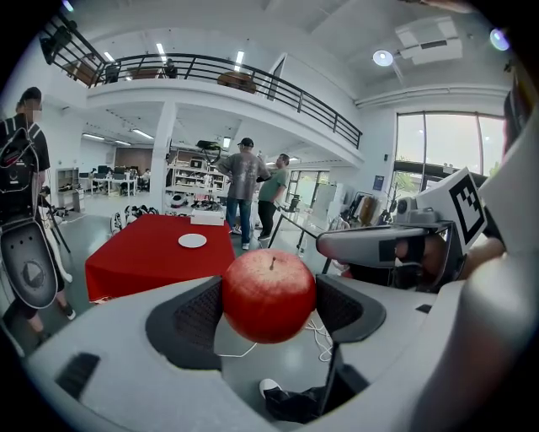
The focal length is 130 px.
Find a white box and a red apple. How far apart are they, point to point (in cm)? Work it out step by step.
White box: pixel (199, 216), depth ≈ 86.1 cm
Red apple: pixel (268, 287), depth ≈ 6.8 cm
Difference across the image ≈ 51.1 cm
Depth difference = 86.1 − 6.8 = 79.3 cm
Total distance = √(difference across the image² + depth difference²) = √(51.1² + 79.3²) = 94.3 cm
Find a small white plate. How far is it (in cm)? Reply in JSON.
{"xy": [189, 240], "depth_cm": 63.5}
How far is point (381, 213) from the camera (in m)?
2.90
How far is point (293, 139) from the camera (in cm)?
354.3
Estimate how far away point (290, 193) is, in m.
6.94
